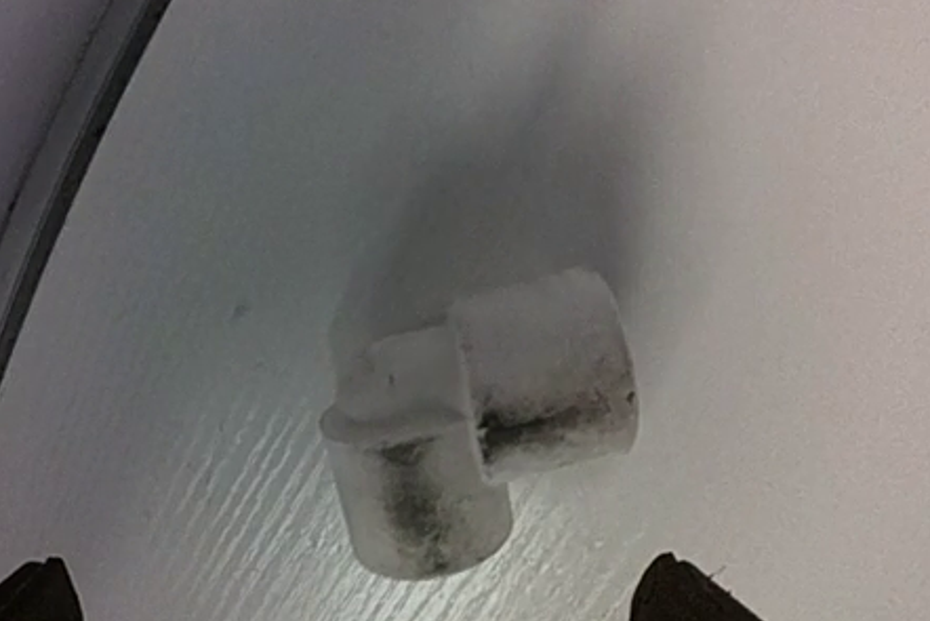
Question: In the image, to point at the metal rail at pixel 68,150, up or down for the end effector?
Answer: up

Question: In a straight line, how far is the white elbow pipe fitting at pixel 478,417 from the fingertips (cm)? Just the number.
Answer: 3.8

Question: What lateral offset separates the metal rail at pixel 68,150 from the gripper's fingertips (cm)?
Answer: left 7.2

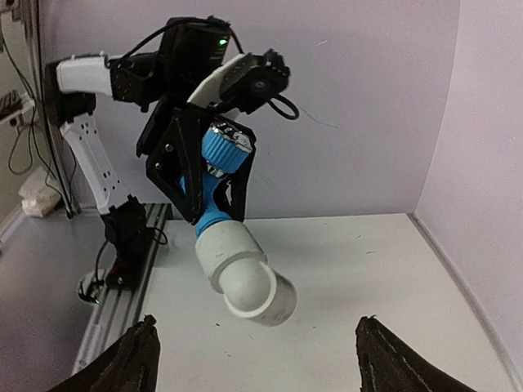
Question: In a straight line, how far is the fitting at pixel 242,274 from the fingertips (cm)? Just the number.
Answer: 5.4

